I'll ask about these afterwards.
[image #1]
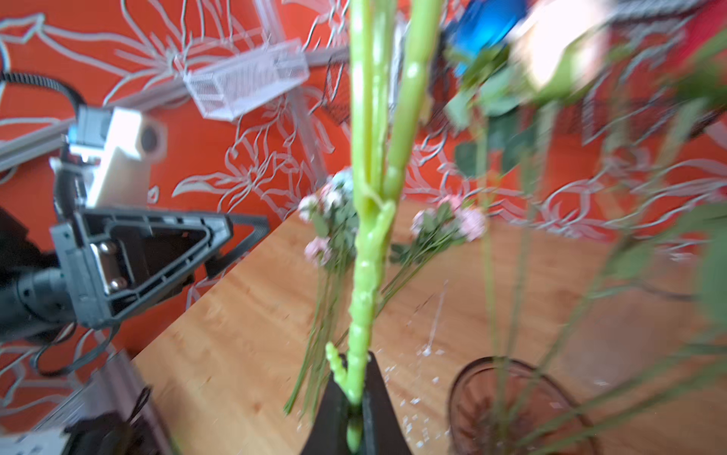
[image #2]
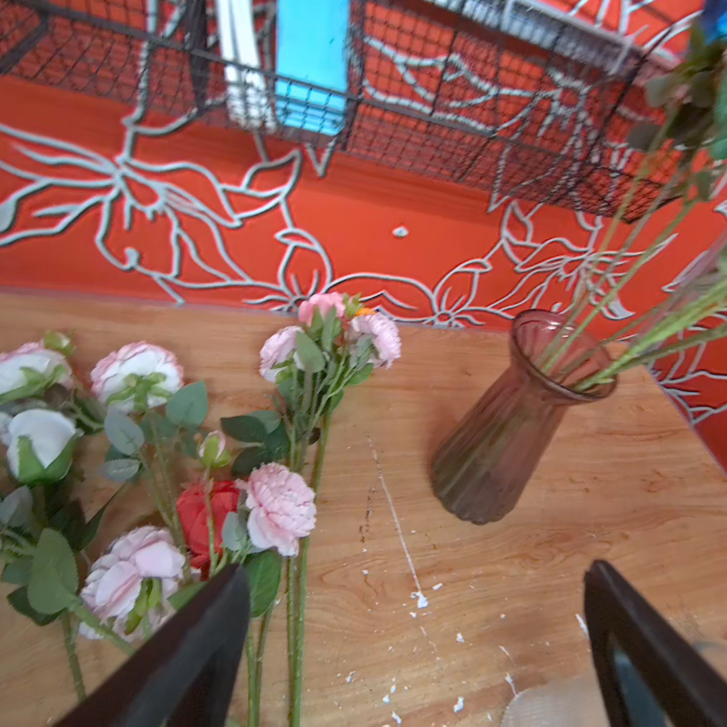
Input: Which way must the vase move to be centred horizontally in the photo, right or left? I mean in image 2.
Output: left
